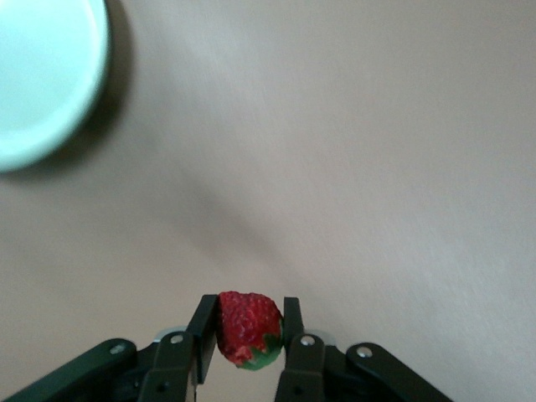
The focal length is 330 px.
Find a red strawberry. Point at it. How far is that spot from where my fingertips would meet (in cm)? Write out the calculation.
Where the fingertips would meet: pixel (250, 327), depth: about 16.4 cm
Red strawberry: pixel (248, 329), depth: about 13.9 cm
Forward = object depth - fingertip depth = 13.9 - 16.4 = -2.5 cm
Right of the fingertips: about 0.1 cm
Down from the fingertips: about -0.9 cm
Total distance = sqrt(forward^2 + right^2 + down^2) = sqrt((-2.5)^2 + 0.1^2 + (-0.9)^2) = 2.7 cm
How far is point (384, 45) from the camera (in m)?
0.233
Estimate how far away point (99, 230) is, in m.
0.263
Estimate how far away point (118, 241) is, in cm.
26.2
